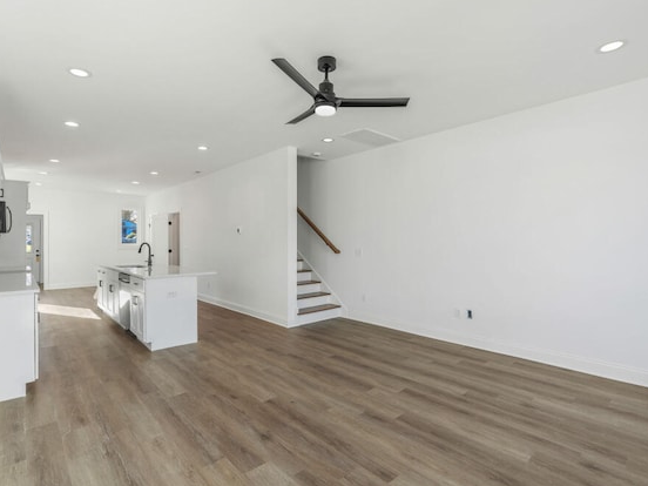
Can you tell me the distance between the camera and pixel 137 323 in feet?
13.7

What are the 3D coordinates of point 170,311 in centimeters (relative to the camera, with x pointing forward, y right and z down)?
(411, -189, 84)

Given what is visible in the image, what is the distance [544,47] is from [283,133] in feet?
9.43

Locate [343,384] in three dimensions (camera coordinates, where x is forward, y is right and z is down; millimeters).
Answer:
(3166, 170, 1298)

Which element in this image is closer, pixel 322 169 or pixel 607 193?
pixel 607 193

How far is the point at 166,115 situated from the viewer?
3.79 meters

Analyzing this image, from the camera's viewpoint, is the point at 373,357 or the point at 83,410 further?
the point at 373,357

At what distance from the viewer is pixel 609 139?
11.2 ft

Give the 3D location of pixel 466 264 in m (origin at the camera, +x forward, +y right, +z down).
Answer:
(4.42, 1.78, 0.27)

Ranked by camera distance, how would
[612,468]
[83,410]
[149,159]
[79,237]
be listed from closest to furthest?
1. [612,468]
2. [83,410]
3. [149,159]
4. [79,237]

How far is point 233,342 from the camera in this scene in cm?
437

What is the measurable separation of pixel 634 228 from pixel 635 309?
0.75 metres

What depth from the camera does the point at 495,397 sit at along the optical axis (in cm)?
299

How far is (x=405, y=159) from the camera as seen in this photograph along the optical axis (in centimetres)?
499

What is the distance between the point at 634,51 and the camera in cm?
275

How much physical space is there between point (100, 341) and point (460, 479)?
14.4 ft

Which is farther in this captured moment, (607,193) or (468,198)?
(468,198)

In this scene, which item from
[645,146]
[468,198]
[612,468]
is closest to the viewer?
[612,468]

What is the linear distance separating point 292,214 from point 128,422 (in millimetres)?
3415

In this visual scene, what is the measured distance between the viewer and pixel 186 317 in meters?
4.25

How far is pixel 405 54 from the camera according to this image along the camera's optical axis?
2.65 meters

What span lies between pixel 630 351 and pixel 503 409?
5.13 ft

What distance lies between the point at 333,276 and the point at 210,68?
4.06 meters
